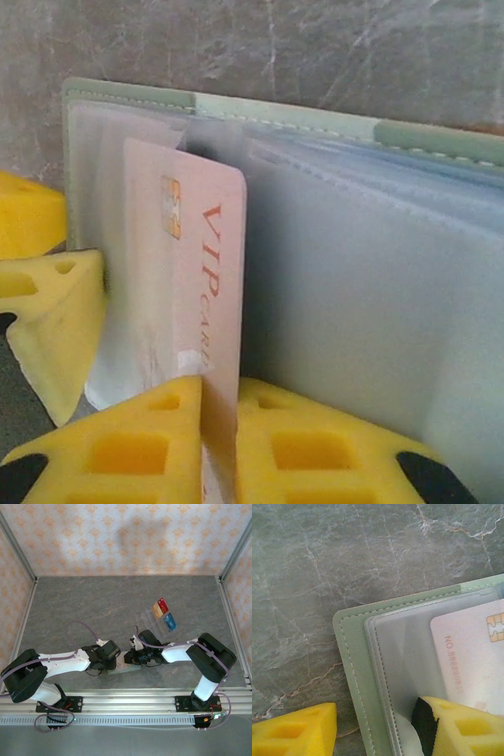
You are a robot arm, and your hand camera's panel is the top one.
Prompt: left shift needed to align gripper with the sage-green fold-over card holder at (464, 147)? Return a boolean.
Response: False

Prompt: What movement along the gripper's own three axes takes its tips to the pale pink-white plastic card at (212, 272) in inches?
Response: Left 0.1 inches, then up 1.0 inches, then forward 0.3 inches.

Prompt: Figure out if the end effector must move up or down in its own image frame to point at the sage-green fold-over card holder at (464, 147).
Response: Up.

